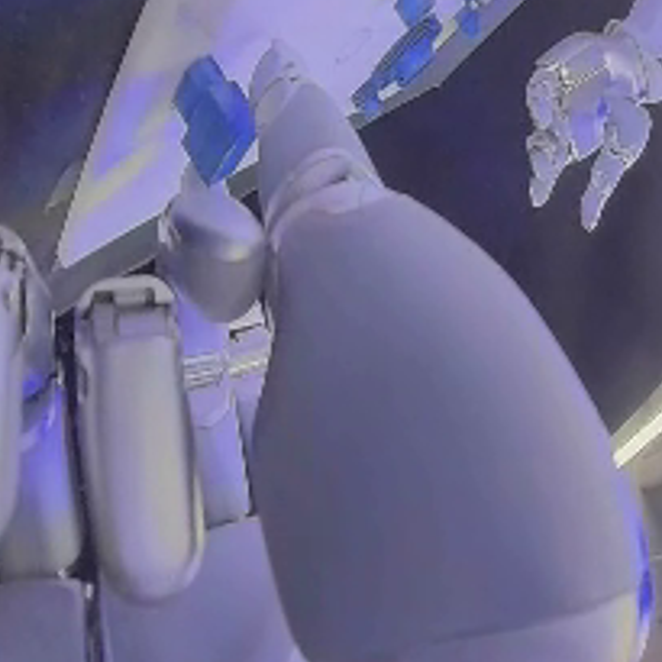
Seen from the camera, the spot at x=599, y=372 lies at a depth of 1.242 m.
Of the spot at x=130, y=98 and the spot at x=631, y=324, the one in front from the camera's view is the spot at x=130, y=98.
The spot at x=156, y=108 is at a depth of 0.121 m.
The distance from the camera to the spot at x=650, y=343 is 1.180 m.
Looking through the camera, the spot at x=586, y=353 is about 1.231 m away.
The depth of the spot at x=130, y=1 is 0.080 m.
